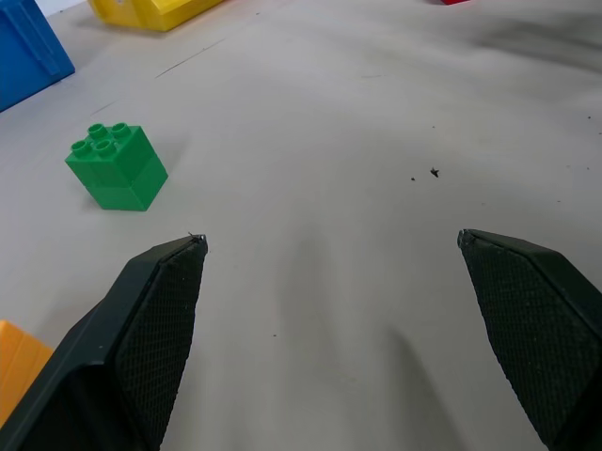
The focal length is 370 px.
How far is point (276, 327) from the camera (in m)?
0.144
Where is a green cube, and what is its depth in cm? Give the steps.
Location: (116, 162)
Edge pixels: (90, 128), (149, 204)
Span in the image = √((149 - 90)² + (204 - 128)²) = 96 px
Physical span ≈ 5.2 cm
Distance = focal length · physical span / span in the image = 370 · 5.2 / 96 = 20.0 cm
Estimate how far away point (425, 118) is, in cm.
21.8
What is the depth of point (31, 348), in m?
0.133
